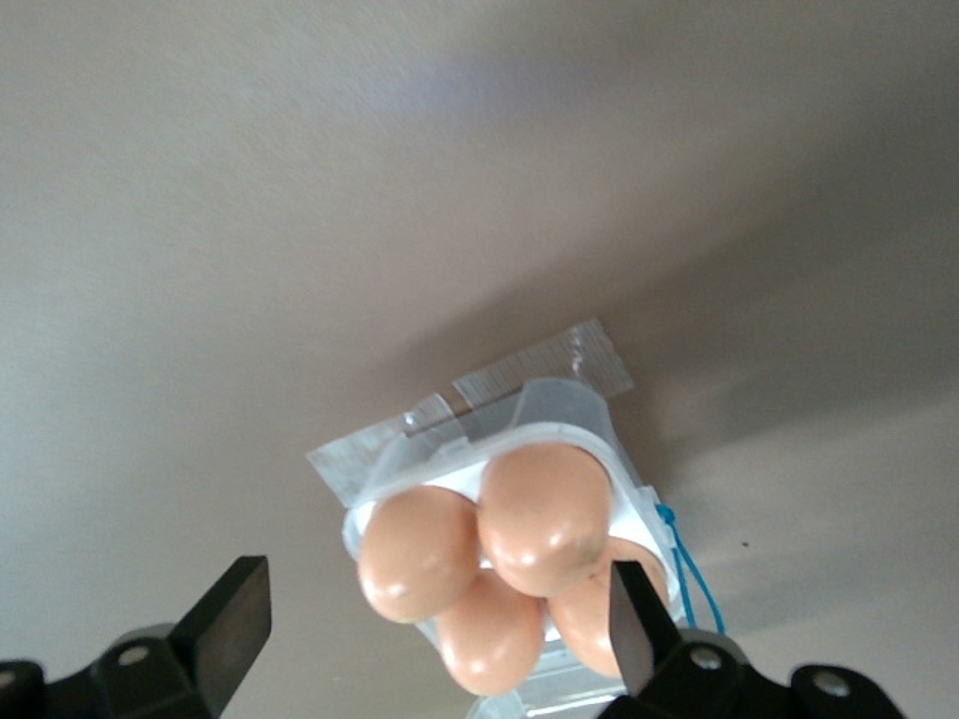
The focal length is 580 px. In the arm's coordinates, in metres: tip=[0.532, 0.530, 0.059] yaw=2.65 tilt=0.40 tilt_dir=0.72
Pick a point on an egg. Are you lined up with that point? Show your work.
Egg: at (417, 562)
Spot straight below the gripper: (460, 509)
Error right in the image: about -0.011 m
Error up in the image: about -0.009 m
Image right, in the arm's axes = (cos(yaw), sin(yaw)) = (cos(2.65), sin(2.65)) = (-0.882, 0.472)
Image up, in the arm's axes = (-sin(yaw), cos(yaw)) = (-0.472, -0.882)
Move = error right * image right + error up * image up = -0.011 * (-0.882, 0.472) + (-0.009) * (-0.472, -0.882) = (0.014, 0.003) m
New position = tip + move = (0.532, 0.530) + (0.014, 0.003) = (0.546, 0.533) m
Length of the move = sqrt(0.014^2 + 0.003^2) = 0.014 m
Lined up (within 0.02 m)? 0.014 < 0.02, so yes
